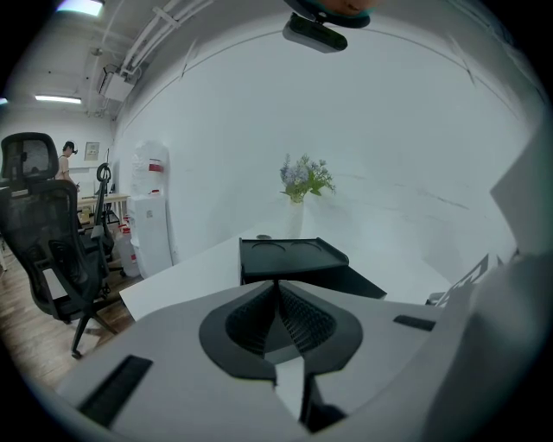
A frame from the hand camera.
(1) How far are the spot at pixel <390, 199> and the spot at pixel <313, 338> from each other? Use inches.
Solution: Roughly 24.1 in
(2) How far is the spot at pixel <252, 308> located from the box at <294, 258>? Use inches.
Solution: Roughly 8.0 in
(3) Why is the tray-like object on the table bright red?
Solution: It isn't red; the tray-like object on the table is black.
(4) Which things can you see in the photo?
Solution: There are gripper jaws, a black tray-like object, a white table, a vase of flowers, a water dispenser, office chairs, a person and ceiling lights.
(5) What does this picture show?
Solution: A fisheye view from a gripper shows a white table with a black tray-like object and a vase of flowers against a white wall, with an office area on the left.
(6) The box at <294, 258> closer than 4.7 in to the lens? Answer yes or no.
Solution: No
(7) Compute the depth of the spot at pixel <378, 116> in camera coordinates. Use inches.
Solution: Roughly 15.4 in
